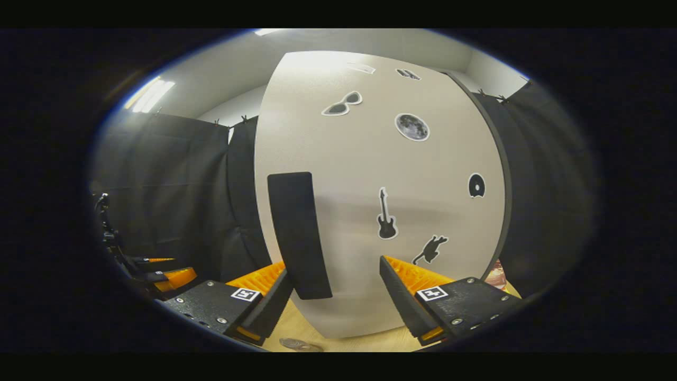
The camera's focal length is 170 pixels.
In terms of depth, which comes first from the camera: the pale door at x=381, y=174 or the black handle at x=299, y=235? -> the black handle
How far is the surface at x=207, y=204 from me, looking through this camera? -> approximately 25.6 inches
Depth check: which is nearer the camera, the surface at x=273, y=135 or the surface at x=221, y=270? -> the surface at x=273, y=135
Distance from the black handle at x=299, y=235 to the pale door at x=381, y=174? -> approximately 3.9 inches
What's the range from the camera to the surface at x=348, y=124? -> approximately 6.3 inches
